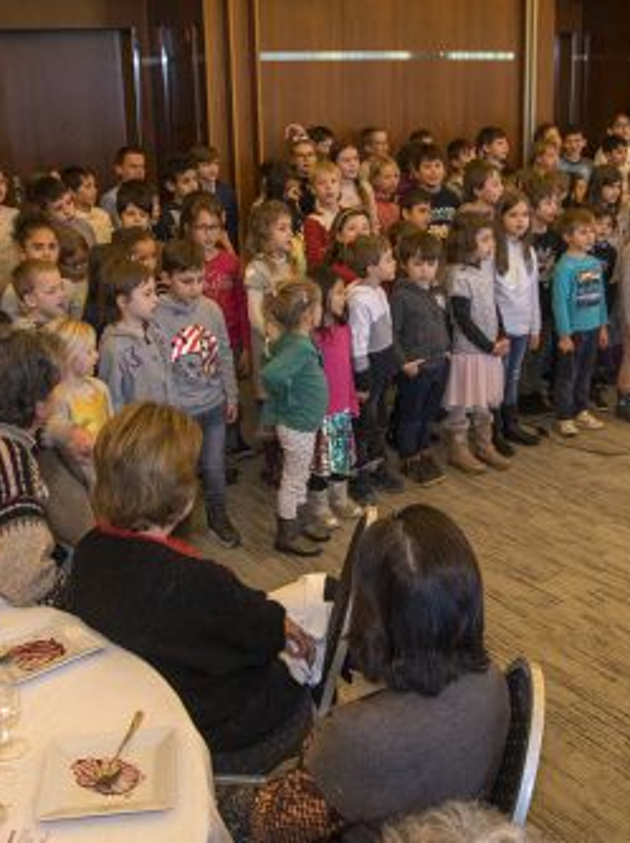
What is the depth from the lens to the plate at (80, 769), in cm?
199.3
